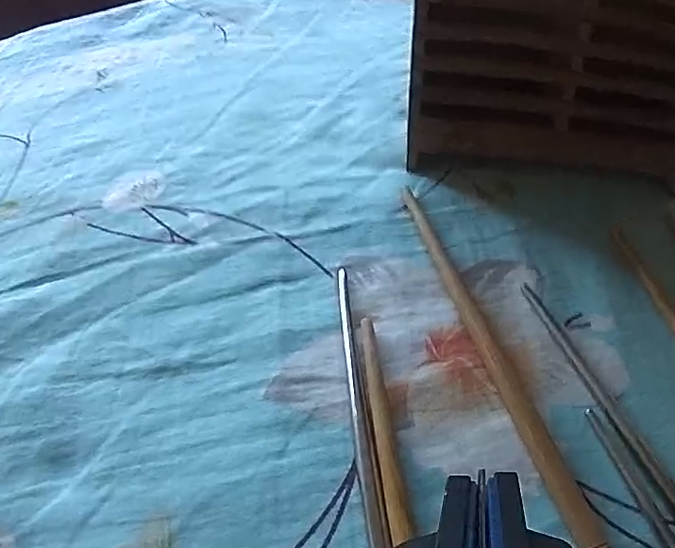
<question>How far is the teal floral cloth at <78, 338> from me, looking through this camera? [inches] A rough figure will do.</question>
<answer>8 in</answer>
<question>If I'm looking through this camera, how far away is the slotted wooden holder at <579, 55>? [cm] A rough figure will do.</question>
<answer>22 cm</answer>
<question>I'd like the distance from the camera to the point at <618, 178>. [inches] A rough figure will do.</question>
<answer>10 in</answer>
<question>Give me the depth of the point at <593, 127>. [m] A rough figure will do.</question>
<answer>0.24 m</answer>
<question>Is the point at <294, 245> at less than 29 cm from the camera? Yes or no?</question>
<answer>yes</answer>
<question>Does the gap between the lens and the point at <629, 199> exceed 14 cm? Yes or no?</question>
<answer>yes</answer>
